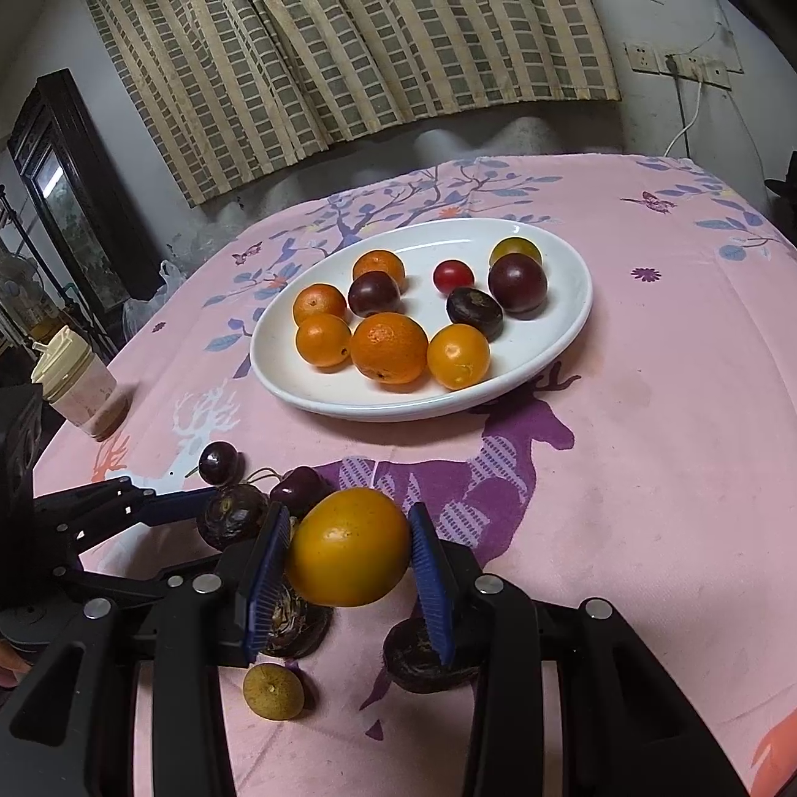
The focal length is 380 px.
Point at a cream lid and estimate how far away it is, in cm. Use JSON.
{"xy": [65, 358], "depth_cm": 30.8}
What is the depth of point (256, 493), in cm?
19.9
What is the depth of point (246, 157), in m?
0.986
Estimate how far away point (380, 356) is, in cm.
20.1
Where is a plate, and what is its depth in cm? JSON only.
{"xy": [568, 331], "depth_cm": 16.7}
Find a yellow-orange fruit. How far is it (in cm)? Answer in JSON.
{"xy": [347, 555], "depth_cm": 9.7}
